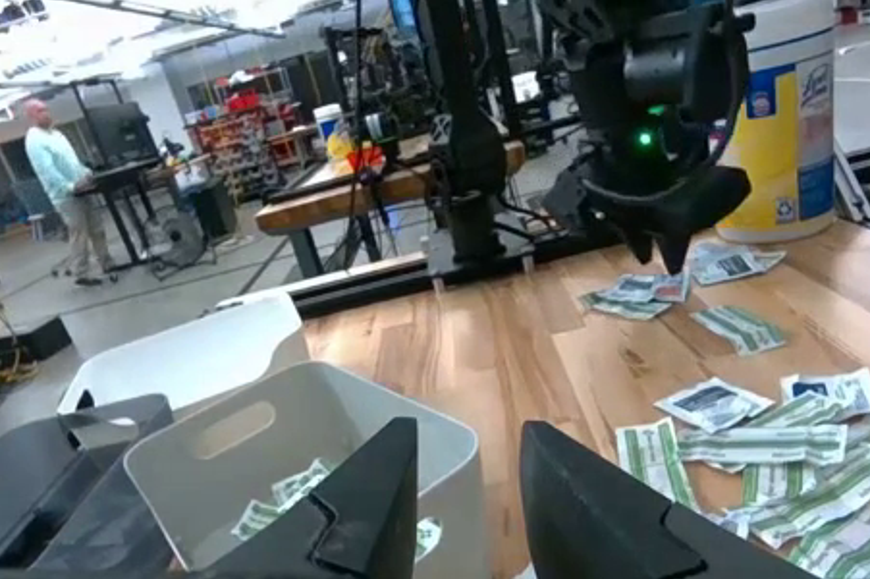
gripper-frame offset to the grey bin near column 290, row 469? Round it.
Move the gripper 10 cm to the left, 16 cm down and 27 cm forward.
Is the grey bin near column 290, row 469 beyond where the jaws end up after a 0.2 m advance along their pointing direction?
yes
